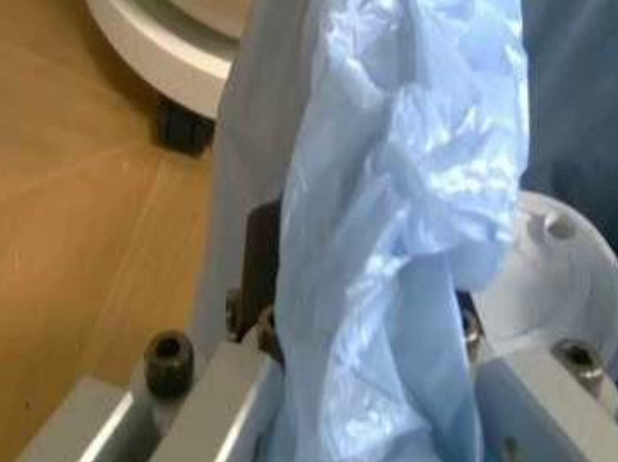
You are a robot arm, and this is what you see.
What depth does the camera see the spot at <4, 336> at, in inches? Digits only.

17.7

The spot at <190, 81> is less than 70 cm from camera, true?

Yes

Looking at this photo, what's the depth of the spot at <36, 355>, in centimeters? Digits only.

45.0

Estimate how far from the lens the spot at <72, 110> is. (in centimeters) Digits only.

54.2

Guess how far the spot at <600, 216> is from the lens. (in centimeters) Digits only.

23.5

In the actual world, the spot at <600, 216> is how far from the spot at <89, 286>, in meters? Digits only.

0.399

